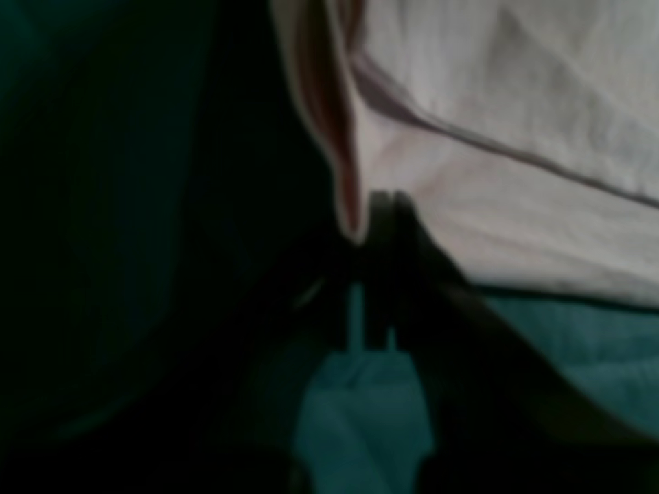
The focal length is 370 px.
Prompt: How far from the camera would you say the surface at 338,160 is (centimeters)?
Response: From the viewpoint of this photo, the surface at 338,160 is 12.0 cm away.

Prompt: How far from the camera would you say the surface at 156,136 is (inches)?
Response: The z-distance from the camera to the surface at 156,136 is 4.2 in.

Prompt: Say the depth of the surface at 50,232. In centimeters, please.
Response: The estimated depth of the surface at 50,232 from the camera is 10.0 cm.

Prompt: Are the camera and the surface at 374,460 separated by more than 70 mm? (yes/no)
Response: yes

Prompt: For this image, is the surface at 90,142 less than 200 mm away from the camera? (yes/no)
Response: yes

